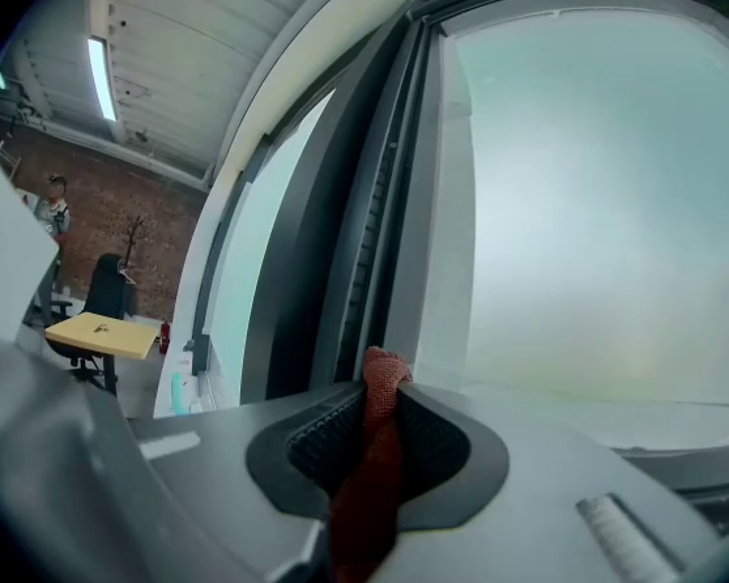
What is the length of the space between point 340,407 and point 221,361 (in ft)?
4.170

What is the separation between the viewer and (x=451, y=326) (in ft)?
0.539

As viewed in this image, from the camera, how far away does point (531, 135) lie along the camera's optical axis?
0.426 feet

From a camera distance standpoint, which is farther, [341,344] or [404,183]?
[404,183]

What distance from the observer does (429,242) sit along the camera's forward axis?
0.191 m

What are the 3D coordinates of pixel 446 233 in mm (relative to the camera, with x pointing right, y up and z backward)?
(82, 59, -185)

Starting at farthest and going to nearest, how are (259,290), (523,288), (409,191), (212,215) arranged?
(212,215) > (259,290) > (409,191) > (523,288)

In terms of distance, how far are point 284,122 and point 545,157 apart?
6.566 ft

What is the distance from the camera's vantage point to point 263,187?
1054 mm

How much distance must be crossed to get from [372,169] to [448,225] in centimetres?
9.3

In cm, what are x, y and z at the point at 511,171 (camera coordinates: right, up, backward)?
(14.1, 11.8, -14.4)

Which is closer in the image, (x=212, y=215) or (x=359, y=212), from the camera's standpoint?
(x=359, y=212)

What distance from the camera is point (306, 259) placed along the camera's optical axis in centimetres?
15.2

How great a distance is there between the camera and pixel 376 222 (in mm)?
153

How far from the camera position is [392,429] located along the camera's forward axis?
0.297 feet

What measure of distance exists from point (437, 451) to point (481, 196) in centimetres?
20.7

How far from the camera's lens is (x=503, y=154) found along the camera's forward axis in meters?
0.151
